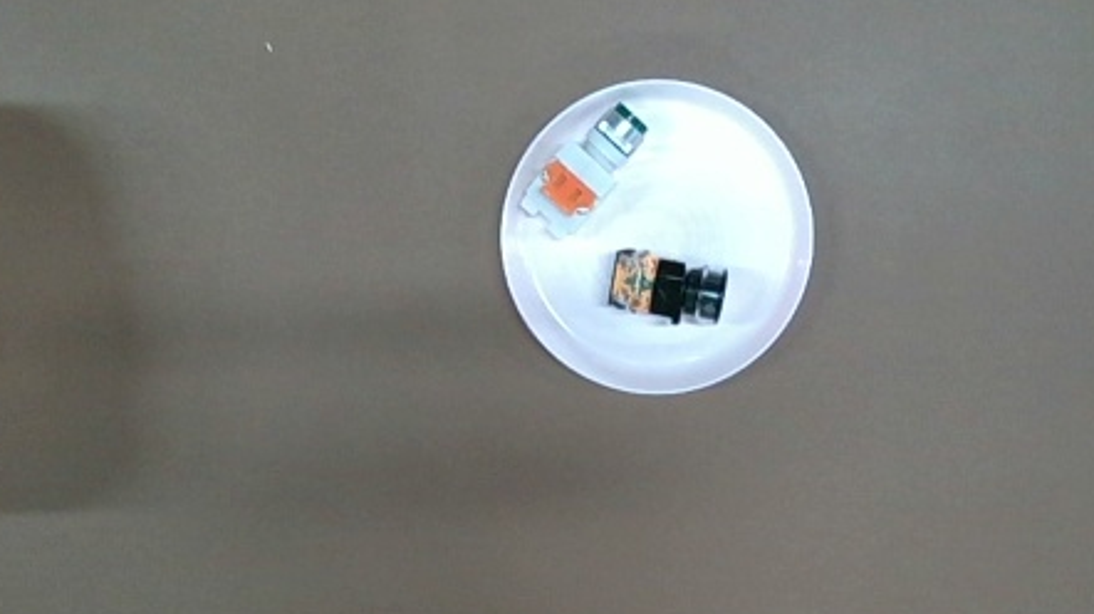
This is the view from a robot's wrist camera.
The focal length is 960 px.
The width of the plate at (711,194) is 18.6 cm.
